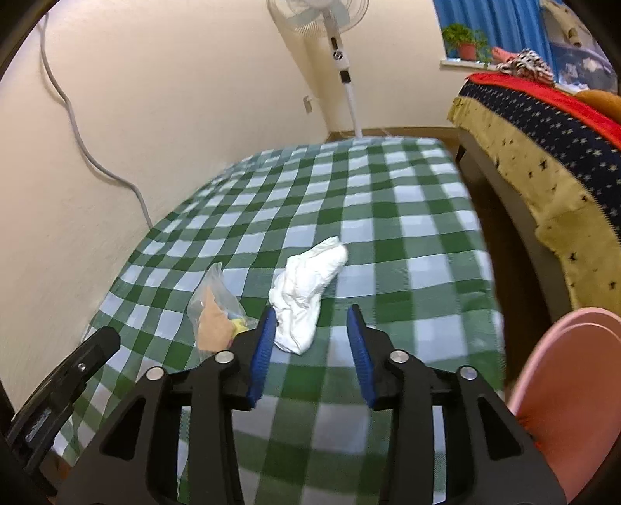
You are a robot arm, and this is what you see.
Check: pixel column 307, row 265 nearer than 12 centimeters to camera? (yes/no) no
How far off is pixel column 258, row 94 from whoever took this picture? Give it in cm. about 65.0 centimeters
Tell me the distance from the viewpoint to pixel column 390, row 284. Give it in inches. about 6.9 inches
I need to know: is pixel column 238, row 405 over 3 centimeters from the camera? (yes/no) yes
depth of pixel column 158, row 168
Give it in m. about 0.363 meters
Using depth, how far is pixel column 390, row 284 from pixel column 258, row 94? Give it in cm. about 76.9 centimeters
